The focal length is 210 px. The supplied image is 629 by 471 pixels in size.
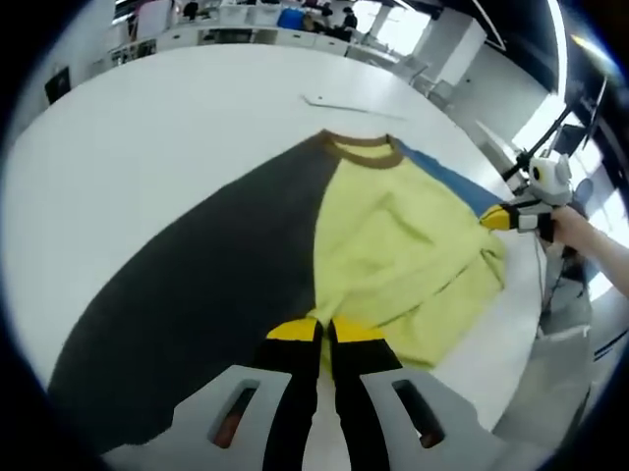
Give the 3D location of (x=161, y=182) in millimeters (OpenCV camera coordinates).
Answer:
(-151, -45, 147)

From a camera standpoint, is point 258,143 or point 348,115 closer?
point 258,143

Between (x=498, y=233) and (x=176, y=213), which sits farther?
(x=498, y=233)

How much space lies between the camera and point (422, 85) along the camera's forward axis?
97.22 inches

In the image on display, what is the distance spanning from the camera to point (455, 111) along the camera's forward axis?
139.67 inches

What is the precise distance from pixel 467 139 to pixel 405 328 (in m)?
0.815

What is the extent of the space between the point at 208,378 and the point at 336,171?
21.7cm

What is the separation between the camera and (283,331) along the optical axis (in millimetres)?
95

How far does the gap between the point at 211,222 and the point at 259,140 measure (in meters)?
0.119

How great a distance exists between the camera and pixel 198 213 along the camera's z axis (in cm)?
14.4

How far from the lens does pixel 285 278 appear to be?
0.140 meters

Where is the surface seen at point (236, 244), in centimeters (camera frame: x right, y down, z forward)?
(-6.3, 1.1, 14.1)

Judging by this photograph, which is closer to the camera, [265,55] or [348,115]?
[348,115]

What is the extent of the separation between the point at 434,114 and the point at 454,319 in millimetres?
753

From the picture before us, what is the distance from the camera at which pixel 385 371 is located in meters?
0.065

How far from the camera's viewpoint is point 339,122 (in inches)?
11.54

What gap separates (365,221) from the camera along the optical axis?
0.188 metres

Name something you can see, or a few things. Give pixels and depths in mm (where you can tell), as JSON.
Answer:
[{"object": "white tabletop", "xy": [147, 128]}, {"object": "garment", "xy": [384, 245], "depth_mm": 178}, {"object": "dark sleeve", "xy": [197, 305], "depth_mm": 109}]
